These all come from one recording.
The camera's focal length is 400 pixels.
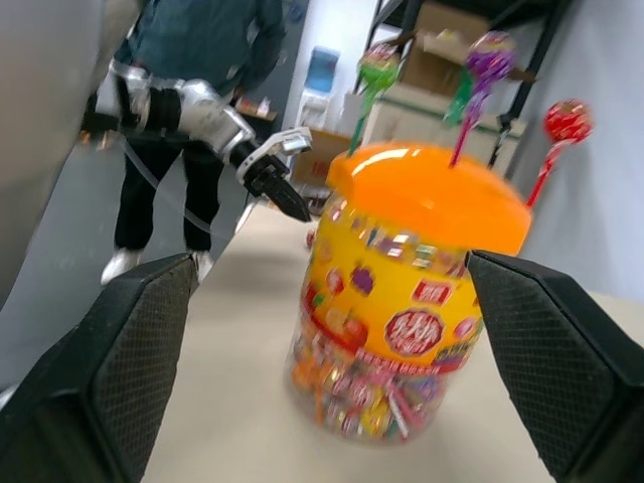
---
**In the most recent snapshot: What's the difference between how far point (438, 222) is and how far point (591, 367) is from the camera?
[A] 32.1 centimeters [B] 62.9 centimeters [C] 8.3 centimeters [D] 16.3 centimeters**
[D] 16.3 centimeters

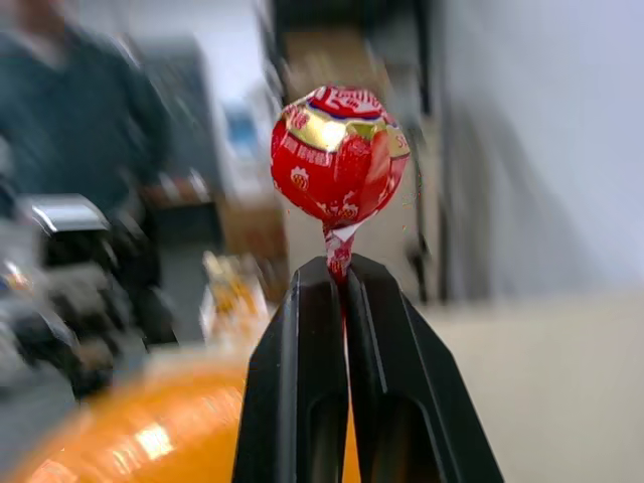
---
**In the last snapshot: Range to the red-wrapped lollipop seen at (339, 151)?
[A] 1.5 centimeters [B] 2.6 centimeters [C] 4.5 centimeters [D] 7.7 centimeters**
[D] 7.7 centimeters

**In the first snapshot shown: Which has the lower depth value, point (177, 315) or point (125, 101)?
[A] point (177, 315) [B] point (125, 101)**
[A] point (177, 315)

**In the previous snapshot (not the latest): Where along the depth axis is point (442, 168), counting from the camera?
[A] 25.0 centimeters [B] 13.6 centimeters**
[A] 25.0 centimeters

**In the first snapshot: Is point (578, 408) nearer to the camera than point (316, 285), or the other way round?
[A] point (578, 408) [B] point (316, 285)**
[A] point (578, 408)

